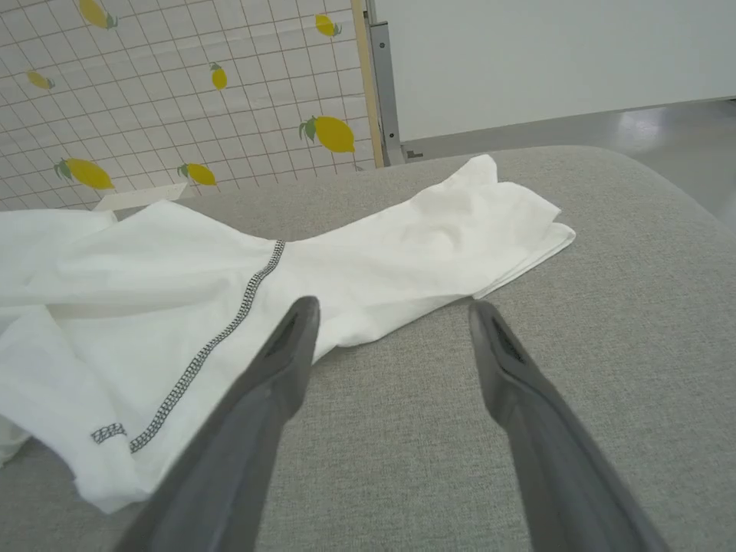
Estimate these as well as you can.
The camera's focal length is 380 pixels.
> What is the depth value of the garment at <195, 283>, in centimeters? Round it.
Estimated at 26 centimeters.
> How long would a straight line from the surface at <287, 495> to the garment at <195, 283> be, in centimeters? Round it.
Looks like 15 centimeters.
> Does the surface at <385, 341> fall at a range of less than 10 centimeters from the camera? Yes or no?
no
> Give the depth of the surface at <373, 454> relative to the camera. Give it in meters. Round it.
Roughly 0.19 meters.
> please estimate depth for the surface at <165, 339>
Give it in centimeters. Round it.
The camera is 24 centimeters from the surface at <165, 339>.
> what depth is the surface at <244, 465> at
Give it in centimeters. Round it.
It's about 7 centimeters away.
